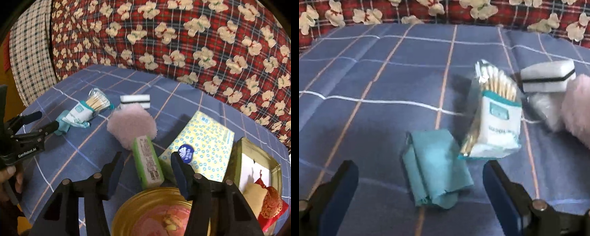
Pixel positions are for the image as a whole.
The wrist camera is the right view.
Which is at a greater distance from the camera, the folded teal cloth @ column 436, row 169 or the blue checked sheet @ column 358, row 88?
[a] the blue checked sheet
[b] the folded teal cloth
a
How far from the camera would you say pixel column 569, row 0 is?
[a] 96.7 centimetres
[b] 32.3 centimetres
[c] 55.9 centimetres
b
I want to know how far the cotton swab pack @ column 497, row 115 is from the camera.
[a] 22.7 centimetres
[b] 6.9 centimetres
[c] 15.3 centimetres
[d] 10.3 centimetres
c
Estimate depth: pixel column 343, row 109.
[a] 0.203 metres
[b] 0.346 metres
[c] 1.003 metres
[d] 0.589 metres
a
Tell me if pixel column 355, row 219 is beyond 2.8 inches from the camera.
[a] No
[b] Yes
b
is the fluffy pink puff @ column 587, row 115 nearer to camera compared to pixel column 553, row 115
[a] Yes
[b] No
a
